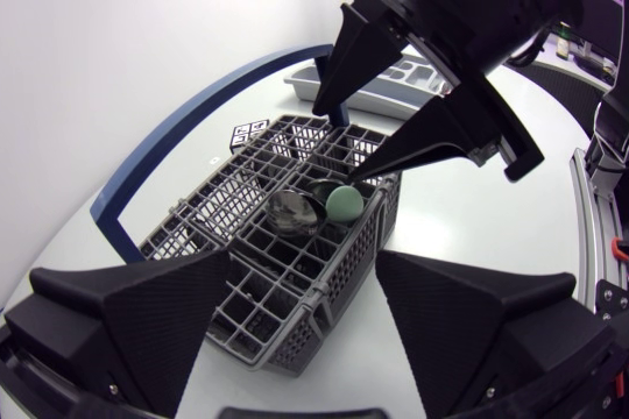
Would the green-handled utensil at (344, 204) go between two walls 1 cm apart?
no

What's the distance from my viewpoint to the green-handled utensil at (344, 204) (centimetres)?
Approximately 16.2 cm.

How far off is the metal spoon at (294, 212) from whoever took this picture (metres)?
About 0.160 m from the camera.

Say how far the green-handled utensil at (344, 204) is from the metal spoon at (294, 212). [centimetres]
About 3.1 cm apart.

